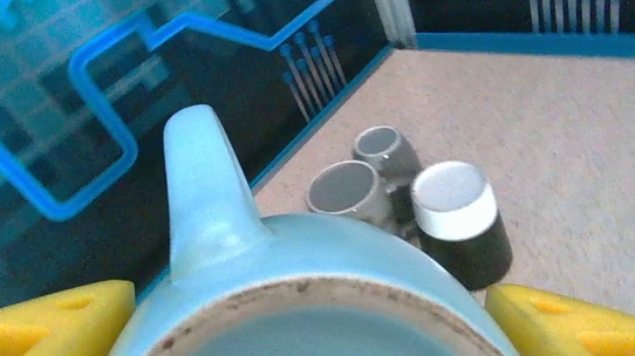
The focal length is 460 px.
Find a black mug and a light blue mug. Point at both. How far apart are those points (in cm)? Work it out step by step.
Black mug: pixel (456, 228), depth ≈ 39.4 cm
Light blue mug: pixel (314, 315), depth ≈ 5.0 cm
Offset across the image ≈ 14.3 cm
Depth offset = 39.4 - 5.0 = 34.4 cm
Straight-line distance = sqrt(offset across the image^2 + depth offset^2) = sqrt(14.3^2 + 34.4^2) = 37.3 cm
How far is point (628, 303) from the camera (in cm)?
37.3
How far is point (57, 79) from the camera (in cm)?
50.9
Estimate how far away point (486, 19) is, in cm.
78.3
